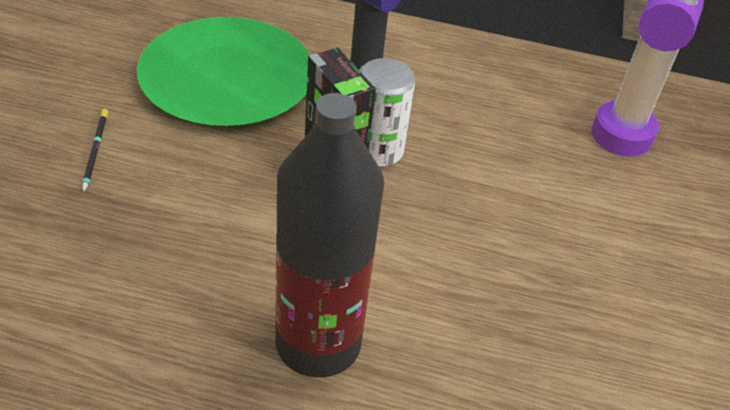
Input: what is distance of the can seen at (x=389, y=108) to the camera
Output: 0.966 m
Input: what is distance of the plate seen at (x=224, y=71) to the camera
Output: 1.136 m
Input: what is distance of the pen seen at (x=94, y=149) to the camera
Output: 1.008 m
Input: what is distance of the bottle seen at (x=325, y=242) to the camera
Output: 0.679 m
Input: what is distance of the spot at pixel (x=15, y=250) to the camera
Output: 0.903 m
